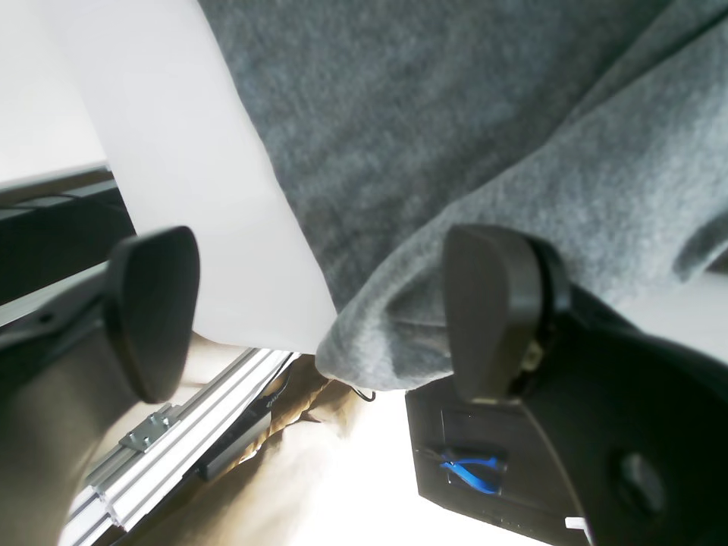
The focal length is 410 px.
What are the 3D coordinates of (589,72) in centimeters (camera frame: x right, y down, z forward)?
(7.0, -6.2, 13.4)

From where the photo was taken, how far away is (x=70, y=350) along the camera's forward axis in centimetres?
6.6

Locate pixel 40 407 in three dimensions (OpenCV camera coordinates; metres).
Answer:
(-0.052, 0.022, 0.061)

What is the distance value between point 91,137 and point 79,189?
31.48 inches

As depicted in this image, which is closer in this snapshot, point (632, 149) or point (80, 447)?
point (80, 447)

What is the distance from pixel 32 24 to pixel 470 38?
0.43 m

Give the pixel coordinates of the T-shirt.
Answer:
(370, 341)

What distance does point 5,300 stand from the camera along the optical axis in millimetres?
825

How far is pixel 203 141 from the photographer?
0.22 metres

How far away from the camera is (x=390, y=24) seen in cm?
15.4

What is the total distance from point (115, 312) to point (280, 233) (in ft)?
0.49

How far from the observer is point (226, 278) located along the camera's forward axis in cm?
25.9

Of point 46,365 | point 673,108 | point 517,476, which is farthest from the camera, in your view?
point 517,476

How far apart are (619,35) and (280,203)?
14.9 centimetres

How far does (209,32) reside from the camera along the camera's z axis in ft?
0.62

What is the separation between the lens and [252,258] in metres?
0.24

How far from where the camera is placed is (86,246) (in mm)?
1007
